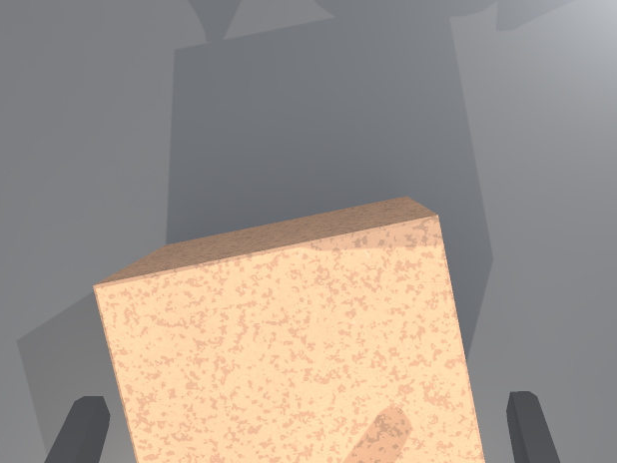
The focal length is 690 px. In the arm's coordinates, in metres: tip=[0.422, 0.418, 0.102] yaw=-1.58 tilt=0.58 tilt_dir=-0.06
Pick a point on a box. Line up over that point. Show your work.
Box: at (295, 344)
Spot straight below the gripper: (311, 359)
Error right in the image ≈ -0.004 m
Error up in the image ≈ 0.003 m
Image right, in the arm's axes = (cos(yaw), sin(yaw)) = (cos(-1.58), sin(-1.58)) = (-0.009, -1.000)
Image up, in the arm's axes = (-sin(yaw), cos(yaw)) = (1.000, -0.009)
Move = error right · image right + error up · image up = -0.004 · (-0.009, -1.000) + 0.003 · (1.000, -0.009) = (0.003, 0.004) m
Goal = tip + move = (0.422, 0.418) + (0.003, 0.004) = (0.425, 0.422) m
Length of the move = √(0.003² + 0.004²) = 0.005 m
Lined up before the move (within 0.02 m)? 0.005 < 0.02, so yes
